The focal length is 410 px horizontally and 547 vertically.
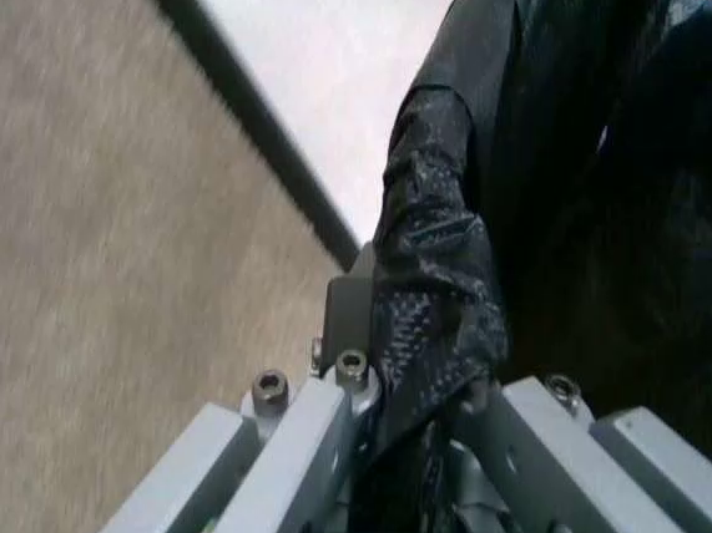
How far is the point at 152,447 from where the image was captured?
1.241 feet

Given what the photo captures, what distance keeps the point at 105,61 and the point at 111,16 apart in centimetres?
3.5

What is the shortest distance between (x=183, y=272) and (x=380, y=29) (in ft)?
0.886

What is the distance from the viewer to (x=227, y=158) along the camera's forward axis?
0.478m

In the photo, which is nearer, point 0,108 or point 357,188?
point 0,108

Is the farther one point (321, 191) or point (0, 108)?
point (321, 191)

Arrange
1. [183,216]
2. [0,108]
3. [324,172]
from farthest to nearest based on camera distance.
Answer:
[324,172] → [183,216] → [0,108]

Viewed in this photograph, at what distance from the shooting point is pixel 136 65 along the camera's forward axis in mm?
394

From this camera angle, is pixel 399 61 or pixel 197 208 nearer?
pixel 399 61

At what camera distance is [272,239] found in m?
0.528

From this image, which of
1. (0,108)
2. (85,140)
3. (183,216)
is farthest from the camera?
(183,216)

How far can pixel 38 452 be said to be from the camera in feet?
0.999

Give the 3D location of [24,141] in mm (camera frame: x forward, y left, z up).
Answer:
(315, 265, 75)

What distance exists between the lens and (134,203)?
38.4cm

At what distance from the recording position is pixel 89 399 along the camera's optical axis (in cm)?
33.7

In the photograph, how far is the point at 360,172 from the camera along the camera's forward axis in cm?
49.9

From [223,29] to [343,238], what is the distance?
0.262 metres

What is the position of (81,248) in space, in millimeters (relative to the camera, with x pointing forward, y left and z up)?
(344, 238, 12)

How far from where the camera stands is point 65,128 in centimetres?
34.0

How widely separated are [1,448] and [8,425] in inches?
0.49

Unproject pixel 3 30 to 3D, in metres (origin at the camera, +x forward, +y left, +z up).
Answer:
(0.309, 0.276, 0.139)

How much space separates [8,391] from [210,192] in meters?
0.229

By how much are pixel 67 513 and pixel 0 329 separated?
121mm
